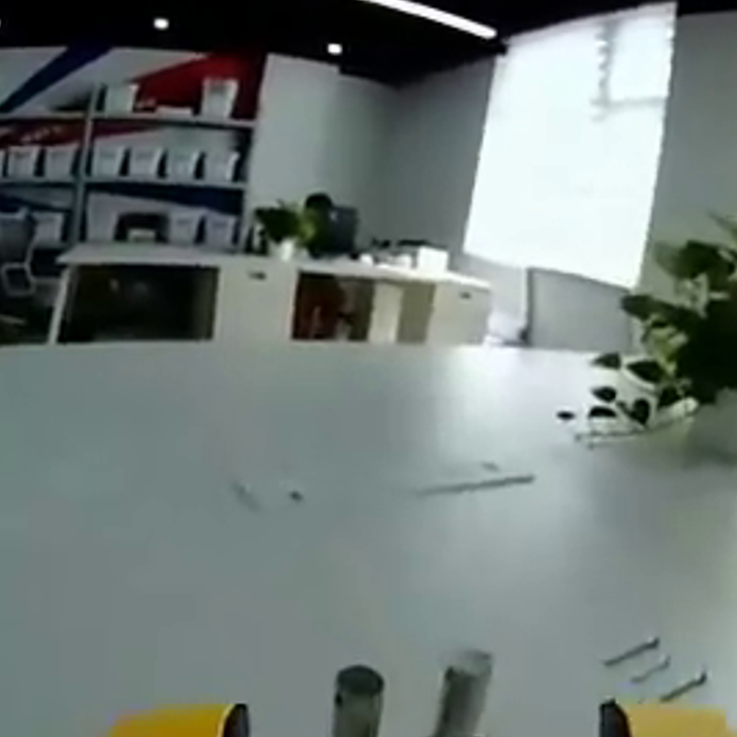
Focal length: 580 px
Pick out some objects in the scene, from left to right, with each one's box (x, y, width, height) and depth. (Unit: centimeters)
white storage bin: [33, 210, 33, 36]; 407.9 cm
white storage bin: [41, 144, 36, 33]; 393.7 cm
white storage bin: [91, 144, 36, 33]; 410.5 cm
white storage bin: [127, 146, 39, 33]; 421.8 cm
white storage bin: [166, 146, 36, 33]; 434.7 cm
white storage bin: [166, 210, 38, 36]; 457.6 cm
white storage bin: [199, 77, 38, 42]; 433.4 cm
white storage bin: [202, 149, 38, 33]; 451.2 cm
white storage bin: [202, 213, 35, 35]; 469.2 cm
white cabinet: [210, 259, 88, 83]; 273.9 cm
green potted plant: [254, 202, 61, 57]; 305.5 cm

